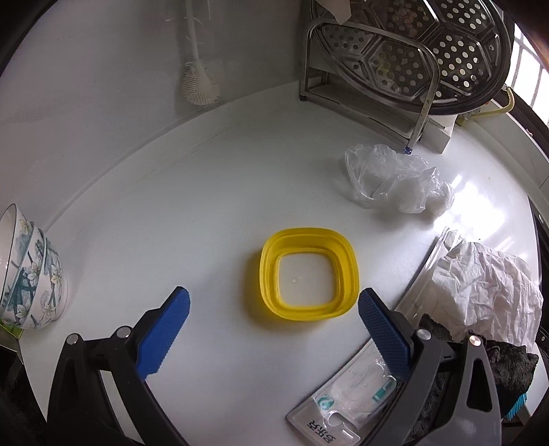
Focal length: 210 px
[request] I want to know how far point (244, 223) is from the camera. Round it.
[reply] Approx. 19 cm.
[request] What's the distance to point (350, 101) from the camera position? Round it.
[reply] Approx. 29 cm.
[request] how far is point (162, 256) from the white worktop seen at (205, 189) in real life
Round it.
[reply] Approx. 9 cm.
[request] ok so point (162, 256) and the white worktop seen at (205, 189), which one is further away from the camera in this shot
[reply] The white worktop seen at (205, 189).
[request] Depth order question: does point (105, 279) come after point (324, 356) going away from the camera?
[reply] Yes.
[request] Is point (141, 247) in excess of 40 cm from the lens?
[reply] No.
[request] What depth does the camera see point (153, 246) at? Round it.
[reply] Approx. 18 cm.
